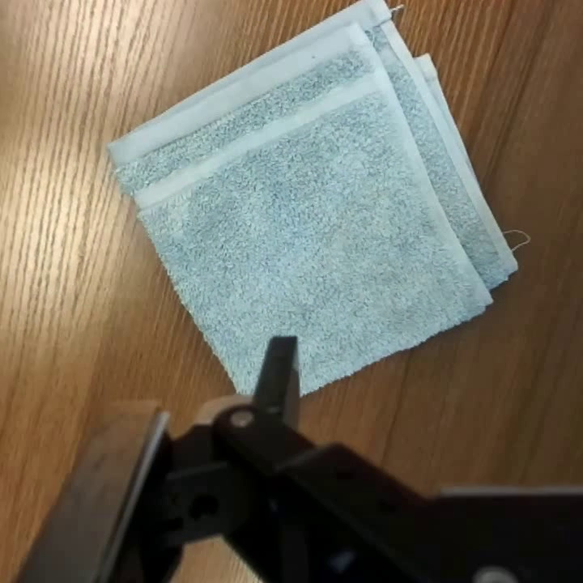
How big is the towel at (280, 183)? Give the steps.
True span ≈ 17.6 cm
Edge pixels: (231, 82), (368, 363)
Span in pixels = sqrt((368 - 231)^2 + (363 - 82)^2) = 313 px
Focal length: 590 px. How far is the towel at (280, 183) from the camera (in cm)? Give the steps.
Depth = focal length * true span / span in pixels = 590 * 17.6 / 313 = 33.2 cm
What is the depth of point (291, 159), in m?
0.327
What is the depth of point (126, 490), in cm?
9.1
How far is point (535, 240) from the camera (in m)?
0.365
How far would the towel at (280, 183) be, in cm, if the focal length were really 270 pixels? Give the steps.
Depth = focal length * true span / span in pixels = 270 * 17.6 / 313 = 15.2 cm
